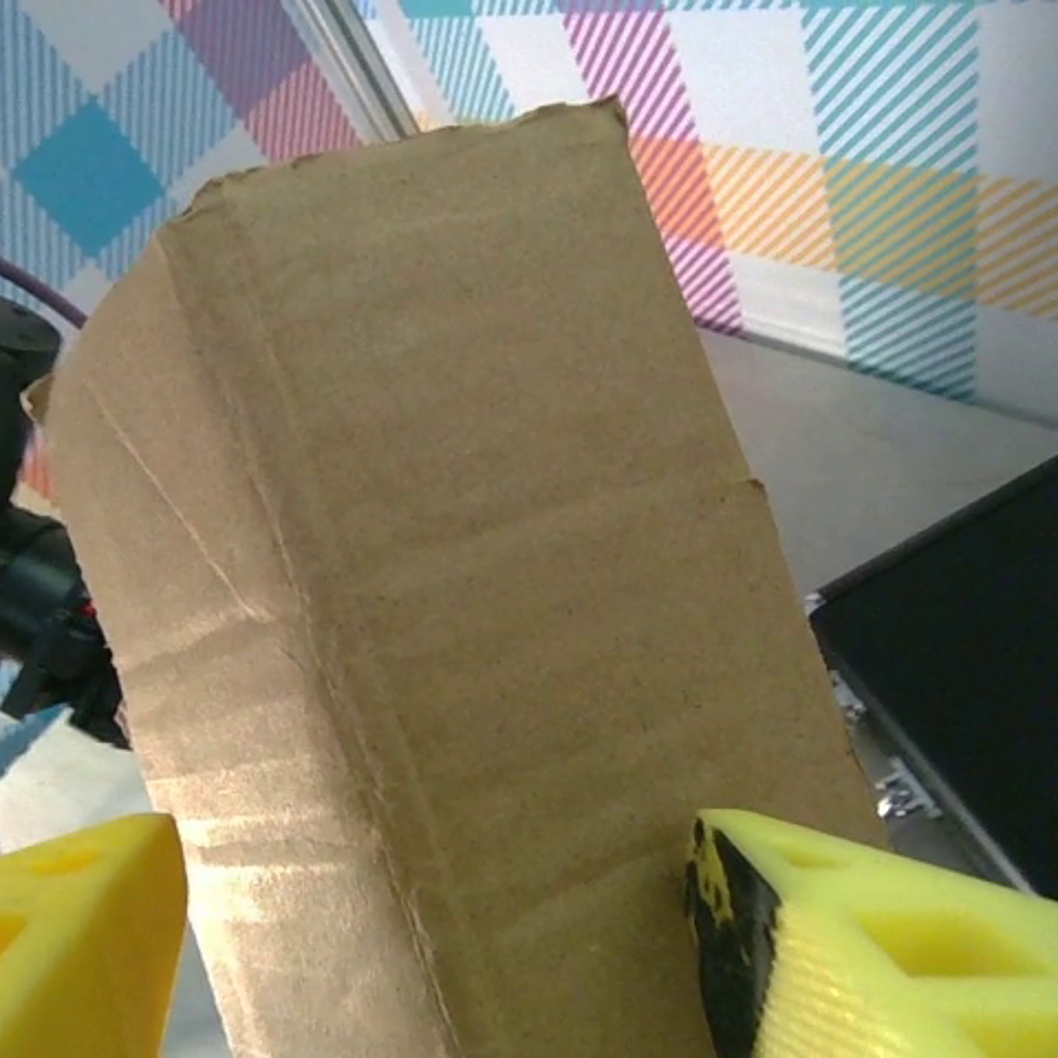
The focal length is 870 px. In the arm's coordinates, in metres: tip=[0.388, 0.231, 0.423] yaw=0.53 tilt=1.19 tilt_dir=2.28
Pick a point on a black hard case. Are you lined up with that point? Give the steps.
Black hard case: at (1012, 638)
Spot straight below the gripper: (433, 858)
Error right in the image ≈ 0.148 m
Error up in the image ≈ 0.186 m
Image right, in the arm's axes = (cos(yaw), sin(yaw)) = (cos(0.53), sin(0.53)) = (0.863, 0.506)
Image up, in the arm's axes = (-sin(yaw), cos(yaw)) = (-0.506, 0.863)
Move = error right * image right + error up * image up = 0.148 * (0.863, 0.506) + 0.186 * (-0.506, 0.863) = (0.034, 0.235) m
Target = tip + move = (0.388, 0.231) + (0.034, 0.235) = (0.422, 0.466) m
Distance to move = sqrt(0.034^2 + 0.235^2) = 0.237 m
Lined up (within 0.02 m)? 0.237 >= 0.02, so no
